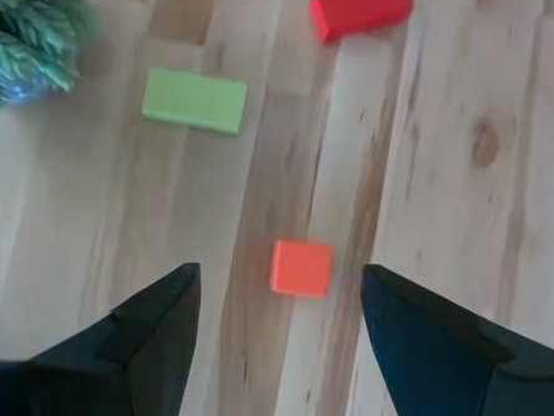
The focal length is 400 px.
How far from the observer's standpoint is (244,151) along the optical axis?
0.263 meters

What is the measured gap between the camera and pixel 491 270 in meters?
0.275

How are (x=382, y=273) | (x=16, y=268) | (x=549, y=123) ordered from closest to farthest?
(x=382, y=273) → (x=16, y=268) → (x=549, y=123)

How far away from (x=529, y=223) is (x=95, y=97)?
301 millimetres

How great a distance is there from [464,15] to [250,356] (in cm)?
27.5

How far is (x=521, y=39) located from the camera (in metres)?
0.295

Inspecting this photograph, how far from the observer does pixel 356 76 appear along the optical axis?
277mm

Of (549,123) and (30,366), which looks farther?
(549,123)

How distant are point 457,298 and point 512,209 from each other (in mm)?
71

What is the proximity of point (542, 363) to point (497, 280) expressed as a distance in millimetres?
240

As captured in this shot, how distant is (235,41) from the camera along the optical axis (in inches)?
10.60

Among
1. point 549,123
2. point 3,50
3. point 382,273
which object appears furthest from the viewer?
point 549,123

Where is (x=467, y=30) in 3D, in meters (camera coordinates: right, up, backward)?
(0.132, 0.124, -0.290)

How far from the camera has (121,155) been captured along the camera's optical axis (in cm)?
25.3

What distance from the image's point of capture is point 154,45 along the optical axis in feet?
0.861

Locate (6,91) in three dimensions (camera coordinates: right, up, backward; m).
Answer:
(-0.132, 0.057, -0.187)

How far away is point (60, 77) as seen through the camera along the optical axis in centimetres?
18.6

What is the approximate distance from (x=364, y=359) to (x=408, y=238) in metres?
0.083

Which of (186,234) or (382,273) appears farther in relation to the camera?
(186,234)

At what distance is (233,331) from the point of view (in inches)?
9.87

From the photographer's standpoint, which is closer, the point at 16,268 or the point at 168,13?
the point at 16,268

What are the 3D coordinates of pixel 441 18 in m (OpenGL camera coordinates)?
(0.114, 0.132, -0.289)
